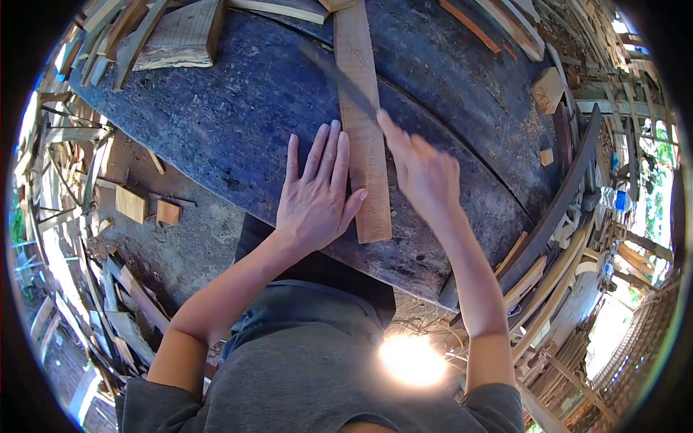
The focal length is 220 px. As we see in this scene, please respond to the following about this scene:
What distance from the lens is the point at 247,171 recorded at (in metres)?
0.277

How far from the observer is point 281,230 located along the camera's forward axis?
0.905 ft

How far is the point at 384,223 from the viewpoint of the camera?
0.315m

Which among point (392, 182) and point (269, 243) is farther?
point (392, 182)

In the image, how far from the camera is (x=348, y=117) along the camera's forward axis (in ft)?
0.881

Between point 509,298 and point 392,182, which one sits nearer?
point 392,182

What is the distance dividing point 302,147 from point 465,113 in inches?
10.61

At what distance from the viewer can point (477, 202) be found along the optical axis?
1.145 feet

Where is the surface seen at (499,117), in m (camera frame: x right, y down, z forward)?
(0.285, -0.189, 0.316)

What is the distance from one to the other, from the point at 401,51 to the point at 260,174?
0.281 m

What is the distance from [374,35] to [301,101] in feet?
0.519

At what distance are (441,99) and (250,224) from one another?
434 mm

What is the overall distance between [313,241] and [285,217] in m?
0.047

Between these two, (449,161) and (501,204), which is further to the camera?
(501,204)

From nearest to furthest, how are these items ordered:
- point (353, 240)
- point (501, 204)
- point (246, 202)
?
point (246, 202), point (353, 240), point (501, 204)

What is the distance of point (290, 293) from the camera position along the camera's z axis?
334mm

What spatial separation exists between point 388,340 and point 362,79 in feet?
4.798

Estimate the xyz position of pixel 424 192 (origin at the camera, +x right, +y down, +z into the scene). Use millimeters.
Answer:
(91, -30, 257)

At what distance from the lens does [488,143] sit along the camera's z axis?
32.4cm

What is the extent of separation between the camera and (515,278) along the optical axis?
1.237ft

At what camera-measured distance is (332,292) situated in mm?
352

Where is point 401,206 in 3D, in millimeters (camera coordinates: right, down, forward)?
(79, -17, 327)

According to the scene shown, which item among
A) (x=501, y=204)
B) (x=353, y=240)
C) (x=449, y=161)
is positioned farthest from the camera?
(x=501, y=204)
